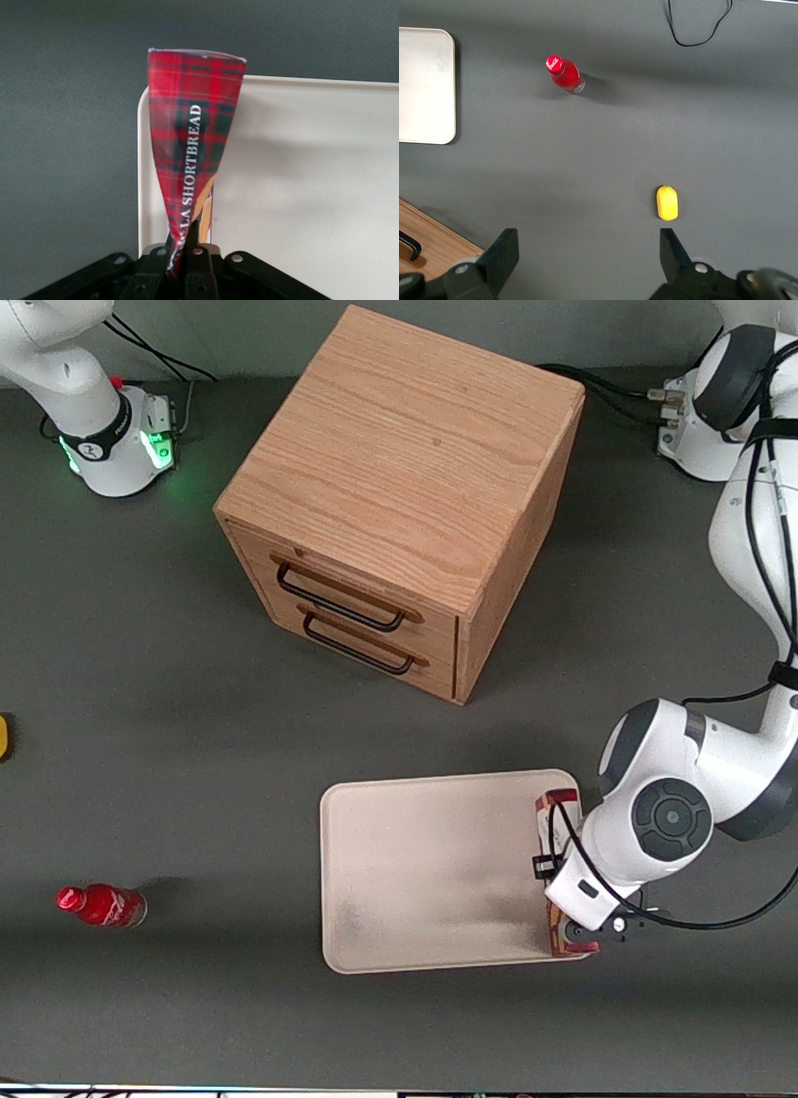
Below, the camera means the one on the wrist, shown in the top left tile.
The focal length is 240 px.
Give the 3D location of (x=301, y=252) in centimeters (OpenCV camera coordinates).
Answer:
(9.9, 9.8, 23.7)

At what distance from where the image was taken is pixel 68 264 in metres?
0.222

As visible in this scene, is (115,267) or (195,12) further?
(195,12)

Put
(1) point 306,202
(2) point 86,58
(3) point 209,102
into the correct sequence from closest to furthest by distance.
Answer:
(3) point 209,102 → (2) point 86,58 → (1) point 306,202

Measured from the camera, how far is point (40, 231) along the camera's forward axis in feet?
0.708

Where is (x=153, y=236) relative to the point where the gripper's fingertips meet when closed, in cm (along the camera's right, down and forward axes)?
(-3.2, 2.4, 5.9)

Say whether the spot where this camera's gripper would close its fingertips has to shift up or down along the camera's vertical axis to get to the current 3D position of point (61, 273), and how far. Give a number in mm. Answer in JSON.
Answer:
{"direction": "down", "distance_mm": 59}

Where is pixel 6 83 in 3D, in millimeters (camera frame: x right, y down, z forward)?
(-160, -58, 197)

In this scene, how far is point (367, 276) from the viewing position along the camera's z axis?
0.247 meters

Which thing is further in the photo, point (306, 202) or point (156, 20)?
point (306, 202)

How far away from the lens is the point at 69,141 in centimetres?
20.7

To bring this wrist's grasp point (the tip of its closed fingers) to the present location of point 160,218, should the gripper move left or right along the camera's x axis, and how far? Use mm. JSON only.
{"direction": "left", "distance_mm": 26}

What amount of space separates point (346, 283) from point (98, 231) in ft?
0.827

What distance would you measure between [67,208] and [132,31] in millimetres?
163

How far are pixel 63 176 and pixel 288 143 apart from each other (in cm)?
20.3

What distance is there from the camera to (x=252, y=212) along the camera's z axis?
0.227 m

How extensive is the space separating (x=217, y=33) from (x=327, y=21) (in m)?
0.098

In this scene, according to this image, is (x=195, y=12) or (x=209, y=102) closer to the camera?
(x=209, y=102)

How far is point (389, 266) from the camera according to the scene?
0.247 meters

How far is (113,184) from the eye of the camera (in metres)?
0.215

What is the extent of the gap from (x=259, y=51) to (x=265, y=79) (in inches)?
0.96

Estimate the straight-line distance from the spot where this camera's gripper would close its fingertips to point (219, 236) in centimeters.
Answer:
7.5

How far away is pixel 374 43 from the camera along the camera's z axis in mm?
215

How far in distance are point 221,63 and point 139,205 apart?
15.6cm

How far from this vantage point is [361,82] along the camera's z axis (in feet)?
0.711

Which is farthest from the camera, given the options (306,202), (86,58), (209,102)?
(306,202)

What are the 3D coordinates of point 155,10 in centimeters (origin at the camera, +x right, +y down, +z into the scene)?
(-3.8, -11.8, 19.8)
